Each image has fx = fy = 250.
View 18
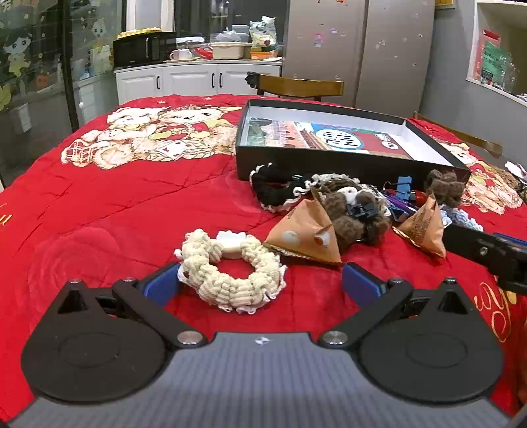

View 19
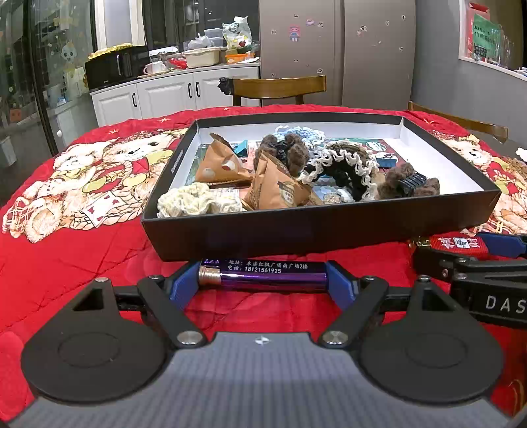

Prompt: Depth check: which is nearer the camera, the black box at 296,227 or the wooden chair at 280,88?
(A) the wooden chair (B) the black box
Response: B

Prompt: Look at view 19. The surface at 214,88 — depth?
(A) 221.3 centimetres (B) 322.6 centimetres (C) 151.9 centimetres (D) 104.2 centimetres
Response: C

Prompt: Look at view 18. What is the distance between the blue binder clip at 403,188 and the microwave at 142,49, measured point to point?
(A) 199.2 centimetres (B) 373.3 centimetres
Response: A

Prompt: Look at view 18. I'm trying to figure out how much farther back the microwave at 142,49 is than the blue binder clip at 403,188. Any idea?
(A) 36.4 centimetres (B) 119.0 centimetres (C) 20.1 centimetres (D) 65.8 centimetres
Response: B

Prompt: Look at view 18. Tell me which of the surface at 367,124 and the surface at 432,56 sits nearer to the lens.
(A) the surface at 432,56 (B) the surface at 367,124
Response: B

